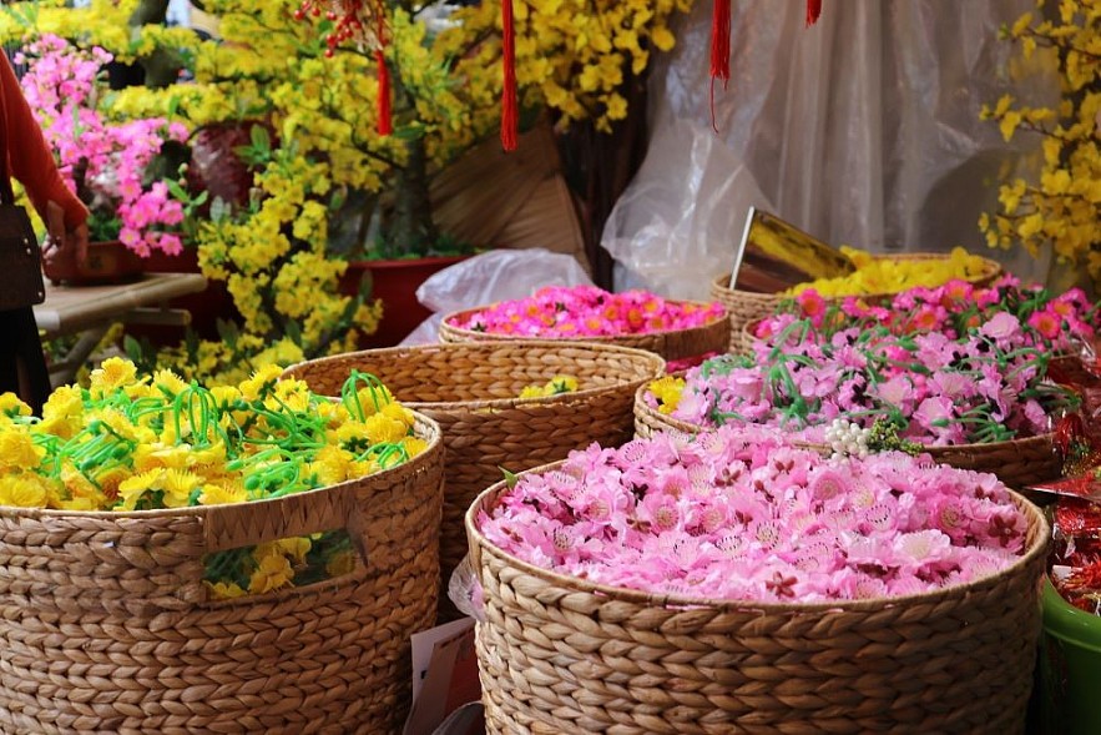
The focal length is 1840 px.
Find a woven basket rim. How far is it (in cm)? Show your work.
Location: (745, 605)
Edge pixels: (475, 560), (1044, 550)
Size in the image = √((1044 − 475)² + (560 − 550)²) = 569 px
Physical size ≈ 41.5 cm
Distance from the camera = focal length × physical size / size in the image = 1840 × 41.5 / 569 = 134.2 cm
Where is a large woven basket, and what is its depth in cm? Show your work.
Location: (960, 456)
Edge pixels: (635, 418), (1061, 467)
Size in the image = √((1061 − 635)² + (467 − 418)²) = 429 px
Physical size ≈ 40.0 cm
Distance from the camera = focal length × physical size / size in the image = 1840 × 40.0 / 429 = 171.6 cm
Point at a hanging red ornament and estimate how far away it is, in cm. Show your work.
Location: (384, 94)
Edge pixels: (380, 49), (387, 134)
Size in the image = √((387 − 380)² + (134 − 49)²) = 85 px
Physical size ≈ 10.6 cm
Distance from the camera = focal length × physical size / size in the image = 1840 × 10.6 / 85 = 229.5 cm
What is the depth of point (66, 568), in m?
1.501
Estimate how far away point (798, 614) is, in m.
1.302
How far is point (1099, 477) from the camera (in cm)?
162.5
